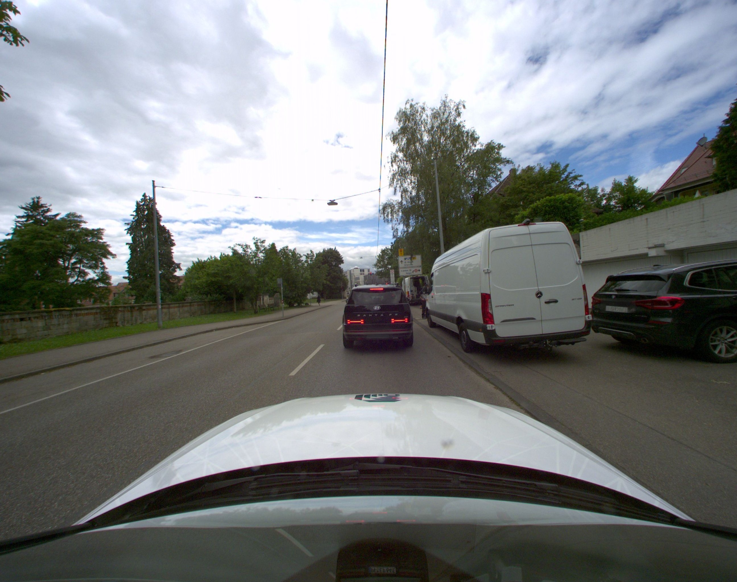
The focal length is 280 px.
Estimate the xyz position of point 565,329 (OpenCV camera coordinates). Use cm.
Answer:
(351, 72, 504)

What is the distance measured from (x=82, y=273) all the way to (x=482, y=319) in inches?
2419

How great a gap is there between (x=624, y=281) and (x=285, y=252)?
102 feet

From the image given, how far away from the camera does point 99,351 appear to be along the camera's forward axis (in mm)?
9242

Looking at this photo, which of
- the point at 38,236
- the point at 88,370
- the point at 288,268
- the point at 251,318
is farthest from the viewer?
the point at 38,236

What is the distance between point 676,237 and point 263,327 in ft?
55.7

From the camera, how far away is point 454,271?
22.8 ft

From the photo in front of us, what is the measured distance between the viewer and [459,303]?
6521 mm

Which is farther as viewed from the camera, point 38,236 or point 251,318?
point 38,236

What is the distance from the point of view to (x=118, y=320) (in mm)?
16437

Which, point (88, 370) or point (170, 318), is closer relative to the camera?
point (88, 370)

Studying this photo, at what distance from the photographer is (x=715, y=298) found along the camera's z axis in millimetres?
4464

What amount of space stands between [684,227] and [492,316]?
8089mm

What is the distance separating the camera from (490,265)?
5.16m

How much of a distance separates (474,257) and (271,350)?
5.66 meters

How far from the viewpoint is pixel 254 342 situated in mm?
9572

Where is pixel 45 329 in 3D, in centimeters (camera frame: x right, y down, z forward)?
(-1502, 181, 1262)

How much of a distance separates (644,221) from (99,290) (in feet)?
213

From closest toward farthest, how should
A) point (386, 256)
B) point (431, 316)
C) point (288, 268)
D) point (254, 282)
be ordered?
point (431, 316) → point (254, 282) → point (288, 268) → point (386, 256)

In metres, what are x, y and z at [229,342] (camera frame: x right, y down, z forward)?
(-5.29, 1.92, 10.09)

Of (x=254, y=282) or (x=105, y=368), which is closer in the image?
(x=105, y=368)

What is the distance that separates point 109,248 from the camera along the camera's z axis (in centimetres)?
4343

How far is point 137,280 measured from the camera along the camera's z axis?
4428cm
